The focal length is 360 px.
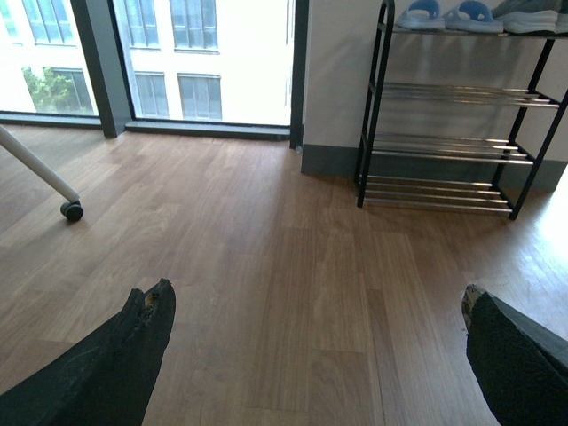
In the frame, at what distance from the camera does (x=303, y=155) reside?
131.7 cm

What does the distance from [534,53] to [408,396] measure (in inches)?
41.02

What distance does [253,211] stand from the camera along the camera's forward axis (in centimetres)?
110.2

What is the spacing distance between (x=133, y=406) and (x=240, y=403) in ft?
1.883

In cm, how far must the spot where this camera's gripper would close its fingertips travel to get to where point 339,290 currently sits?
73.3

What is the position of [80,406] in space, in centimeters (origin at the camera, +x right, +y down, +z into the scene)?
(-3.5, 3.2, 6.0)

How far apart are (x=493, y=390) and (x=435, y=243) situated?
37.93 inches

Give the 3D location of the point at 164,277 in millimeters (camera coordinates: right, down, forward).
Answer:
(-281, 140, 836)

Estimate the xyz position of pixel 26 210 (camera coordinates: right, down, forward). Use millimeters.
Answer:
(-792, -23, 1079)

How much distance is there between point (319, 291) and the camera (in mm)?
807

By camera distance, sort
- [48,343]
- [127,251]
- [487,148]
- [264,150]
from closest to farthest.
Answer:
[48,343], [127,251], [487,148], [264,150]

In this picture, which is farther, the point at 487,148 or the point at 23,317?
the point at 487,148

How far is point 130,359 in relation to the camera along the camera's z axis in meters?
0.075

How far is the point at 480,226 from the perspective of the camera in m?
1.049

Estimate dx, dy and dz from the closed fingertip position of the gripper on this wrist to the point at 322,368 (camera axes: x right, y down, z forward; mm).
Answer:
(62, 252, 539)

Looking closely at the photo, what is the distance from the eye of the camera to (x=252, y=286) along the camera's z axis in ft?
2.680

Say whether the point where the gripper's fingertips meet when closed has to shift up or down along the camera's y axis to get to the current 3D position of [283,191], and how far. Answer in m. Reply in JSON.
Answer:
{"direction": "up", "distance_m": 0.114}

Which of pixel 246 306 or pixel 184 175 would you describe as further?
pixel 184 175

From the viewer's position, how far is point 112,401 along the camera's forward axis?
7.0cm

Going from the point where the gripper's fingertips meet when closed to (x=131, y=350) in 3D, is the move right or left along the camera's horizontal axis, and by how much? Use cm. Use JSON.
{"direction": "left", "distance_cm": 4.1}

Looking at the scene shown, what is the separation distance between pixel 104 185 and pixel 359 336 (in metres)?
1.005

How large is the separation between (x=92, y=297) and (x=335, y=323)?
531mm

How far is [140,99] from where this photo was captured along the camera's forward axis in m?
1.827

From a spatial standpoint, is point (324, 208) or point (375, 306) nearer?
point (375, 306)

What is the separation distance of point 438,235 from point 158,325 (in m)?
1.032

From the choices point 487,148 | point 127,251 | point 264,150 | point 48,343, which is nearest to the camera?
point 48,343

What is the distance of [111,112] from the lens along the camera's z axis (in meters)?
1.656
